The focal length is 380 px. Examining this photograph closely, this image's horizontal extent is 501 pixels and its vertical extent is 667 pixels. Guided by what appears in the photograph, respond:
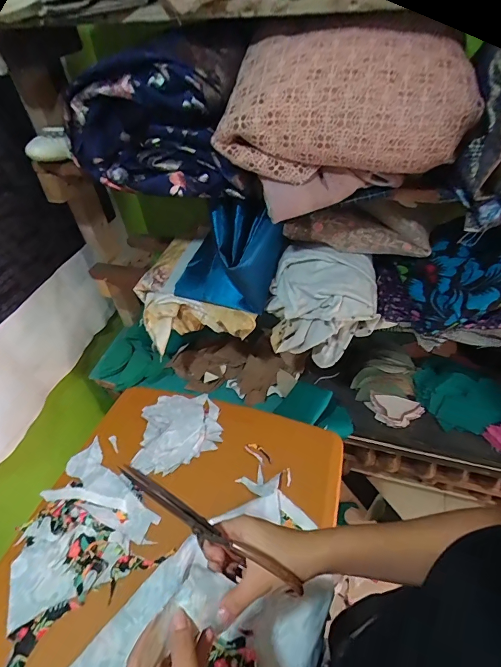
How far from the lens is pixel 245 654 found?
454 mm

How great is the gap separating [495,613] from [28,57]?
3.426 ft

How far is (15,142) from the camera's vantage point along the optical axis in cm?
74.4

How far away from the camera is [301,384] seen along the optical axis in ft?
2.777

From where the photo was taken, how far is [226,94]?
0.522m

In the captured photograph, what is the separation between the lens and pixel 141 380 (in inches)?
38.02

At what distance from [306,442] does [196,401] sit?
0.233 metres

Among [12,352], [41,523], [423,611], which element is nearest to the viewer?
[423,611]

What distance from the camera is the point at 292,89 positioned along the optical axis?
0.468 metres

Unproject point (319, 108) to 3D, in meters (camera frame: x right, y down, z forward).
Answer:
(0.084, -0.276, 0.463)

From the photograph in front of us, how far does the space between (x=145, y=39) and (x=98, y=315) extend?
2.342 ft

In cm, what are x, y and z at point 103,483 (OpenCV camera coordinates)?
(-25.6, 26.2, 65.9)

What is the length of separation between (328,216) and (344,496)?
101.1 cm

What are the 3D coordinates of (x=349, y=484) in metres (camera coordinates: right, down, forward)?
(0.344, 0.523, 1.312)

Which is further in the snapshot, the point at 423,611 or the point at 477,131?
the point at 477,131

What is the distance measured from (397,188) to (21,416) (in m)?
0.889

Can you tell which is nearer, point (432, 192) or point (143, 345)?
point (432, 192)

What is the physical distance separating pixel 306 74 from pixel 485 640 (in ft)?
2.100

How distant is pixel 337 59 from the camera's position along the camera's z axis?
46.3 centimetres

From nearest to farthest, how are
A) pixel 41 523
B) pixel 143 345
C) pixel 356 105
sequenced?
pixel 356 105, pixel 41 523, pixel 143 345

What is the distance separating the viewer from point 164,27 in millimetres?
512

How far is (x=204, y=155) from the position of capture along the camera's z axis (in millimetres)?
580

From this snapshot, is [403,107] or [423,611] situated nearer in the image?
[423,611]
